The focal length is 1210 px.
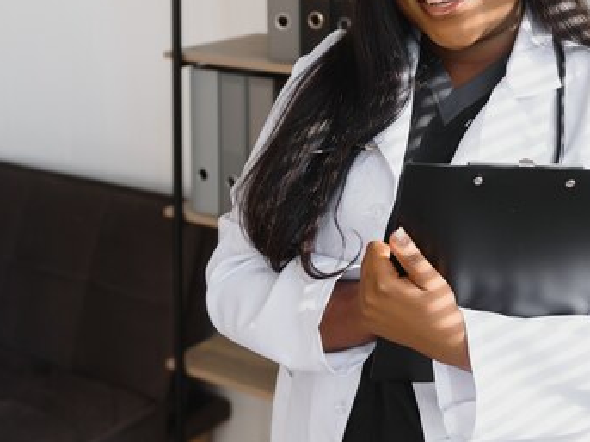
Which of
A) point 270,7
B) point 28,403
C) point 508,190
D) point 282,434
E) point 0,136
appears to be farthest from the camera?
point 0,136

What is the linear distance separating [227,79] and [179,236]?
40 centimetres

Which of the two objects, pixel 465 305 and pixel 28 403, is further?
pixel 28 403

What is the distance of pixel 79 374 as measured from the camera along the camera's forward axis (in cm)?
320

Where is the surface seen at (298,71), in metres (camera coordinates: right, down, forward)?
(0.00, -0.20, 1.63)

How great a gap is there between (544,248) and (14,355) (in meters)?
2.25

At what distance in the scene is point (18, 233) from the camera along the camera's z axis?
336cm

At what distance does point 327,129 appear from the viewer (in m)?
1.54

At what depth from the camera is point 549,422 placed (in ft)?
4.50

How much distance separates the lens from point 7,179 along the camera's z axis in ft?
11.2

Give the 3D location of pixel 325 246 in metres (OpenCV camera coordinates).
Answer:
(0.04, 0.03, 1.55)

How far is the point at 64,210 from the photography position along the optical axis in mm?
3273

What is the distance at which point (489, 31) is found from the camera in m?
1.47

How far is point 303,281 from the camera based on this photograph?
1.52 metres

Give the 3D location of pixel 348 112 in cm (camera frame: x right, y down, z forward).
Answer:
(7, -14, 153)

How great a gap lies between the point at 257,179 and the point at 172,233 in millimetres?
1440

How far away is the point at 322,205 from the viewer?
1514mm

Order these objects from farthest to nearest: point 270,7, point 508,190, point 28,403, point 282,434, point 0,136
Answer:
point 0,136, point 28,403, point 270,7, point 282,434, point 508,190

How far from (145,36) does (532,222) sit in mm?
2079

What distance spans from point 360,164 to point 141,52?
5.98 feet

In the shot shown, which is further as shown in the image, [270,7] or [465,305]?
[270,7]

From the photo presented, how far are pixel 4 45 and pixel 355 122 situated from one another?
2304 millimetres

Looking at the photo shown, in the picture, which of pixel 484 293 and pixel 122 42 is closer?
pixel 484 293
